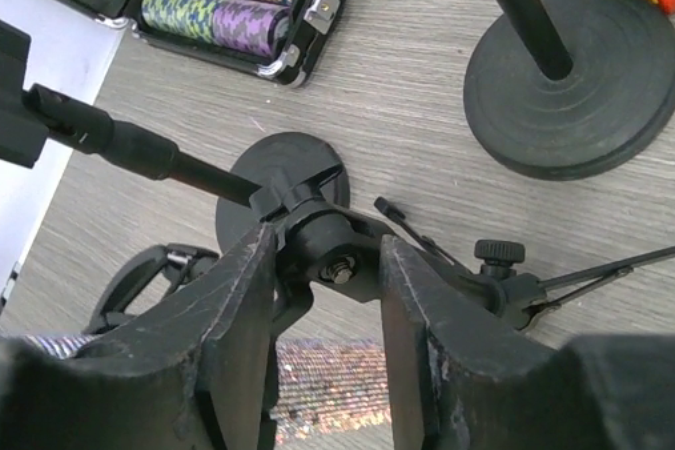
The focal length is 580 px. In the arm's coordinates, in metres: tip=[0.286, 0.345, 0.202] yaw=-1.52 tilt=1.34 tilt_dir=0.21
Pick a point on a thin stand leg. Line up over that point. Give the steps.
Thin stand leg: pixel (635, 261)
Where the gripper would land: (325, 246)
Gap right in the image ≈ 0.053 m
Gap up in the image ≈ 0.029 m, after correcting for the viewing angle (in raw pixels, the point is below the landing spot)
Image right, in the arm's axes = (cos(yaw), sin(yaw)) = (cos(-1.52), sin(-1.52)) = (0.051, -0.999)
Image up, in the arm's axes = (-sin(yaw), cos(yaw)) = (0.999, 0.051)
Move = gap right × image right + gap up × image up = 0.053 × (0.051, -0.999) + 0.029 × (0.999, 0.051) = (0.032, -0.051) m
Goal = tip + move = (0.286, 0.345) + (0.032, -0.051) = (0.318, 0.294) m
Length of the move = √(0.032² + (-0.051)²) = 0.060 m
Lined up before moving (within 0.02 m)? 0.060 ≥ 0.02, so no
